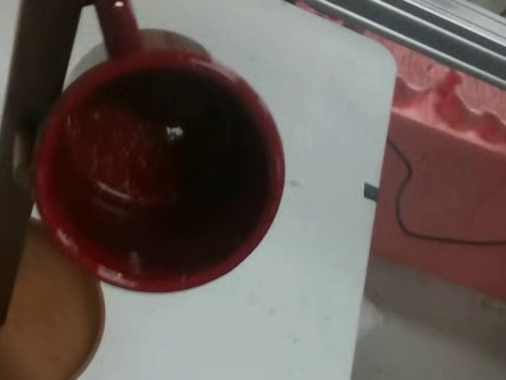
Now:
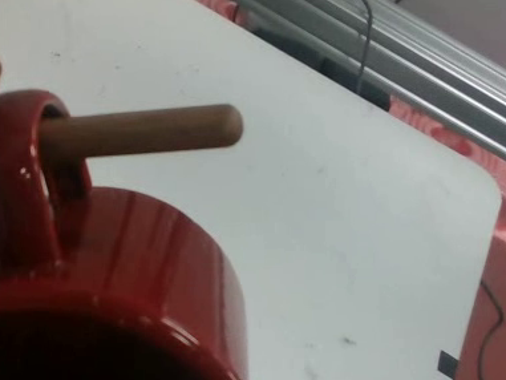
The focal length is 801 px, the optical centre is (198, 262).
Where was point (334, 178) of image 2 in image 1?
[263, 64]
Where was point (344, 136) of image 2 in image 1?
[266, 29]
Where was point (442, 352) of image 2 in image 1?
[366, 184]
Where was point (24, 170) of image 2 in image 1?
[122, 4]
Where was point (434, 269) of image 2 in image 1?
[351, 125]
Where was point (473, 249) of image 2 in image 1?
[379, 107]
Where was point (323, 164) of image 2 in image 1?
[252, 53]
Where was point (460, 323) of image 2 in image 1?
[375, 163]
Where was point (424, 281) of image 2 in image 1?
[344, 134]
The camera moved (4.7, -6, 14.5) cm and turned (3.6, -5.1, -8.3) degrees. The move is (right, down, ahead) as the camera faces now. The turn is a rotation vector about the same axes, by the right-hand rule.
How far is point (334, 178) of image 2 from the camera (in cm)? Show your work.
Same point in image 1: (263, 64)
Lens distortion: small
Without the rotation = (263, 64) rotated by (-3.6, 5.1, 8.3) degrees = (358, 131)
Parallax in y = 131 - 178 = -47 px
Pixels from centre = 131 - 262 = -131 px
Depth = (focal length * move down - pixels from centre * move ahead) / parallax = (801 * (-6) - (-131) * 14.5) / (-47) = (-4806 - (-1899.5)) / (-47) = -2906.5 / (-47) = 61.8 cm
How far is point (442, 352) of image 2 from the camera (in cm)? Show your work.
Same point in image 1: (366, 184)
Lens distortion: small
Without the rotation = (366, 184) rotated by (-3.6, 5.1, 8.3) degrees = (447, 264)
Parallax in y = 264 - 352 = -88 px
Pixels from centre = 264 - 262 = 2 px
Depth = (focal length * move down - pixels from centre * move ahead) / parallax = (801 * (-6) - 2 * 14.5) / (-88) = (-4806 - 29) / (-88) = -4835 / (-88) = 54.9 cm
